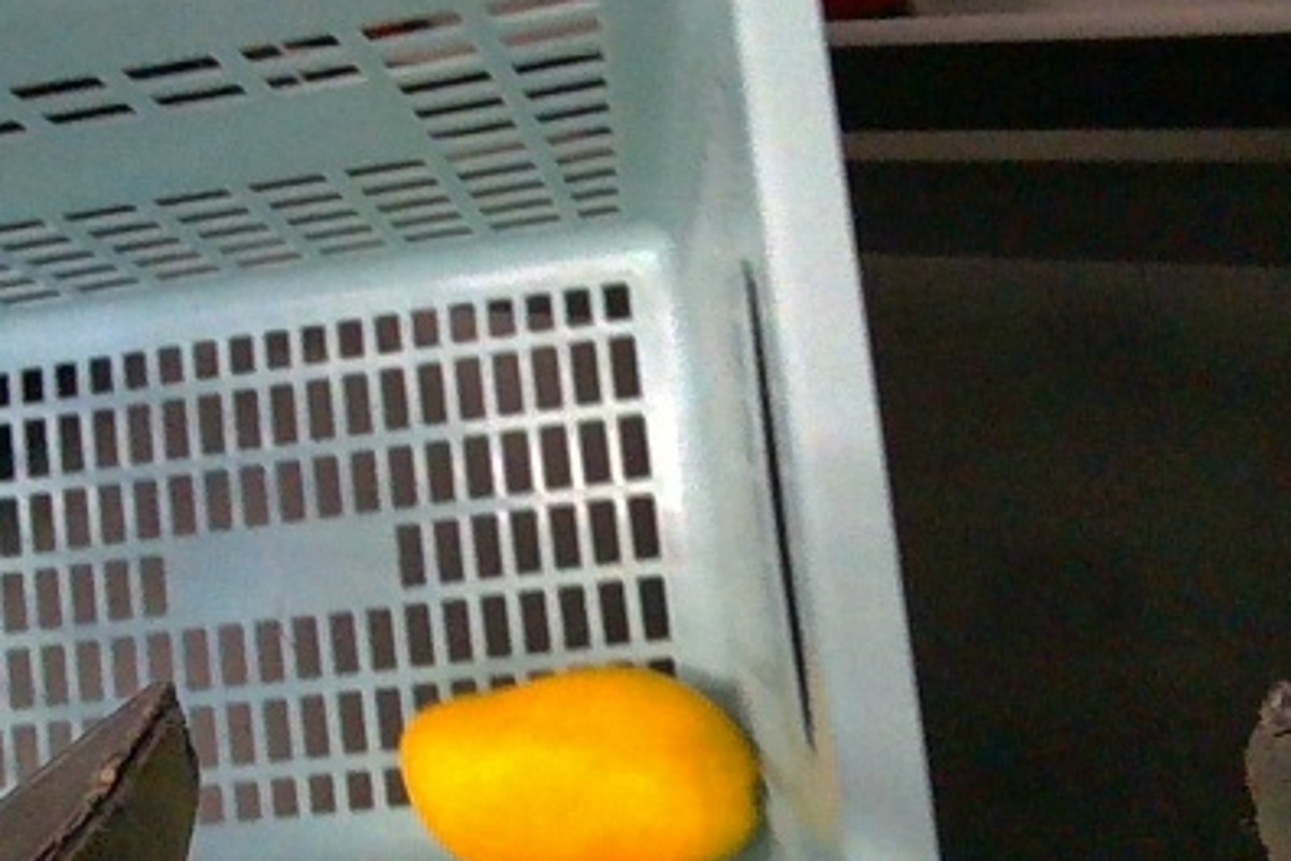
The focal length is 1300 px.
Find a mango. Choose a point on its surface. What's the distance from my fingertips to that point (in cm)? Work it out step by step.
Where the fingertips would meet: pixel (689, 714), depth ≈ 10.0 cm
Mango: pixel (578, 774), depth ≈ 37.4 cm
Ahead = object depth - fingertip depth = 37.4 - 10.0 = 27.4 cm
Right of the fingertips ≈ -1.1 cm
Down from the fingertips ≈ 7.9 cm
Total distance = sqrt(ahead^2 + right^2 + down^2) = sqrt(27.4^2 + (-1.1)^2 + 7.9^2) = 28.5 cm
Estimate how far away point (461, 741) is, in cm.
39.2
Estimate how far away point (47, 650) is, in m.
0.455
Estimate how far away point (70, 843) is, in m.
0.079
